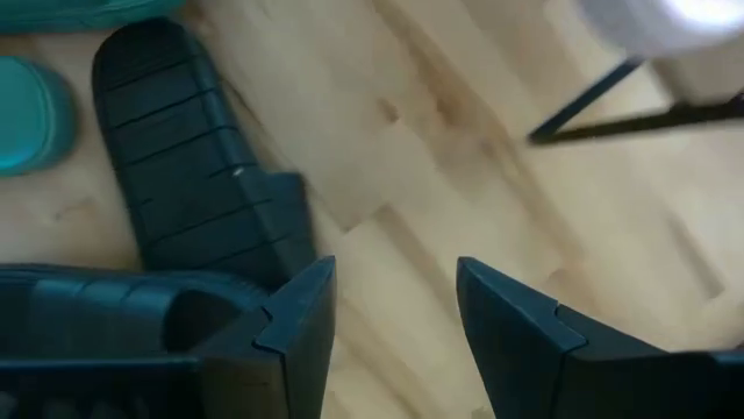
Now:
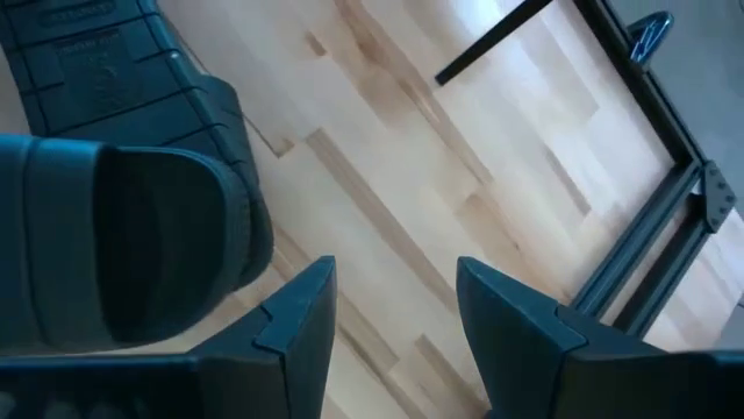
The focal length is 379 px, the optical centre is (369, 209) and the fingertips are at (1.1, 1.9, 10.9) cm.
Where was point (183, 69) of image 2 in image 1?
[245, 186]
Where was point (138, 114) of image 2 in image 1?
[211, 227]
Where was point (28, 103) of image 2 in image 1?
[133, 215]
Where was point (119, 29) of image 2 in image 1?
[194, 145]
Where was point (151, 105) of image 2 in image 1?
[221, 218]
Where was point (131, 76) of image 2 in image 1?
[205, 191]
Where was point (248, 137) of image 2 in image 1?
[312, 220]
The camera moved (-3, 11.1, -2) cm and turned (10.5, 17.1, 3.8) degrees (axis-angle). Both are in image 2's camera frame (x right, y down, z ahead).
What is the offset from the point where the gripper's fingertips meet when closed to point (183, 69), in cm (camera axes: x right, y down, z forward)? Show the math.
Match in image 1: (245, 186)
Lens distortion: small
With the camera's turn undone = (245, 186) rotated by (-10.5, -17.1, -3.8) degrees = (100, 272)
Shift in y = 272 − 69 = 203 px
Pixels from centre = 272 − 209 = 63 px
Depth = (focal length × move down − pixels from centre × move ahead) / shift = (379 × 11.1 − 63 × (-2)) / 203 = (4206.9 − (-126)) / 203 = 4332.9 / 203 = 21.3 cm
Right of the camera = (x − centre x) × depth / focal length = (183 − 369) × 21.3 / 379 = -10.5 cm
Down from the camera = (y − centre y) × depth / focal length = (69 − 209) × 21.3 / 379 = -7.9 cm
Offset = (right, down, depth) − fingertips = (-10.5, -7.9, 21.3) − (1.1, 1.9, 10.9) = (-11.6, -9.8, 10.4) cm
Between the fingers? no
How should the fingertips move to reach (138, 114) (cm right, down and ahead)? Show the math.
Match in image 1: (211, 227)
Lens distortion: small
With the camera's turn undone = (211, 227) rotated by (-10.5, -17.1, -3.8) degrees = (50, 327)
Shift in y = 327 − 114 = 213 px
Pixels from centre = 327 − 209 = 118 px
Depth = (focal length × move down − pixels from centre × move ahead) / shift = (379 × 11.1 − 118 × (-2)) / 213 = (4206.9 − (-236)) / 213 = 4442.9 / 213 = 20.9 cm
Right of the camera ≈ -12.9 cm
Down from the camera ≈ -5.3 cm
Offset = (right, down, depth) − fingertips = (-12.9, -5.3, 20.9) − (1.1, 1.9, 10.9) = (-14.0, -7.2, 10.0) cm
Between the fingers? no
